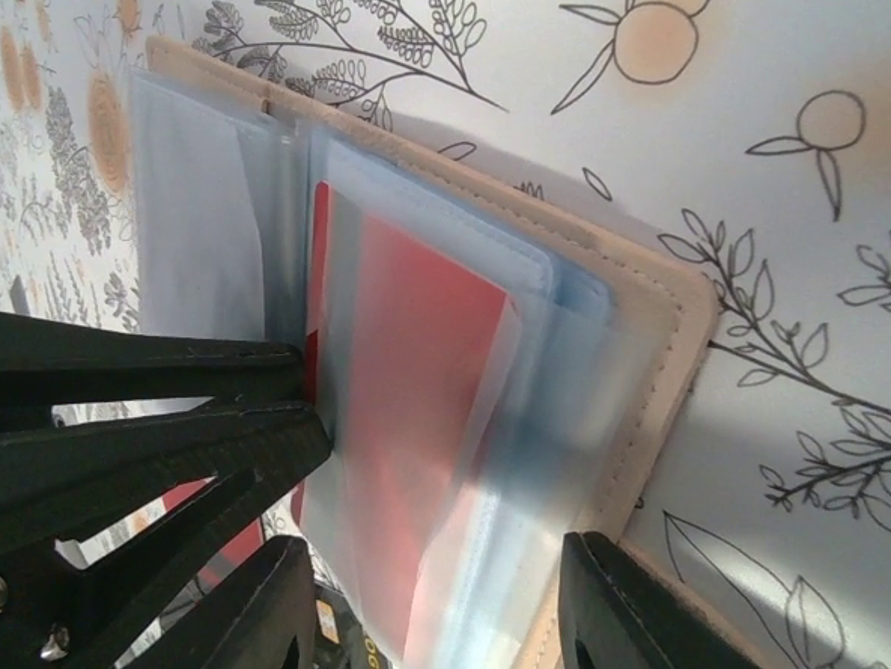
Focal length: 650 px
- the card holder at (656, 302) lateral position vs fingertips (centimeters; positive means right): 2.7
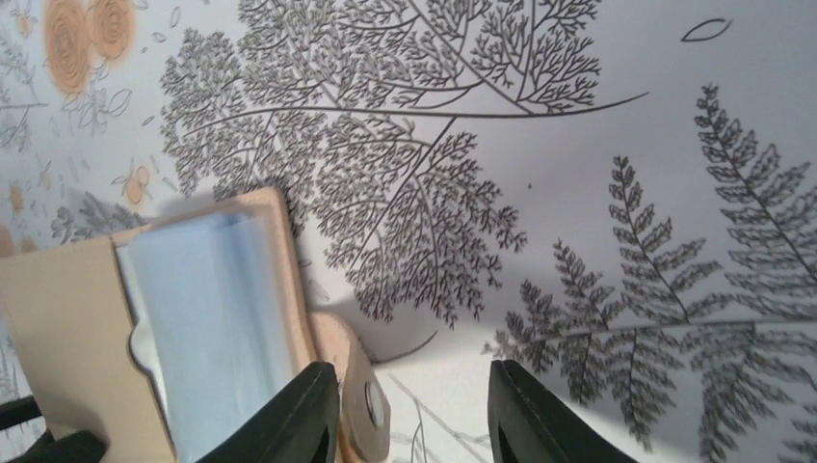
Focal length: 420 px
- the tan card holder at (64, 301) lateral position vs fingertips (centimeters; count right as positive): -15.0
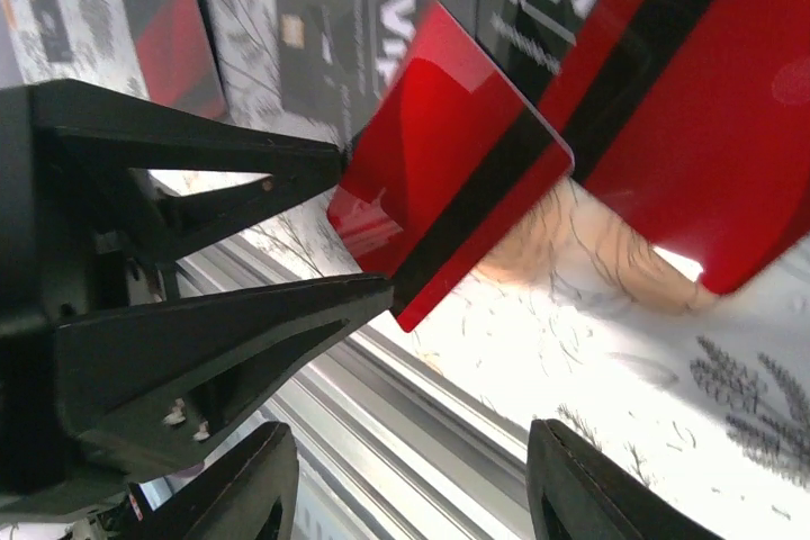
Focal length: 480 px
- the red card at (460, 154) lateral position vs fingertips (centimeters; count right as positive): 1.0
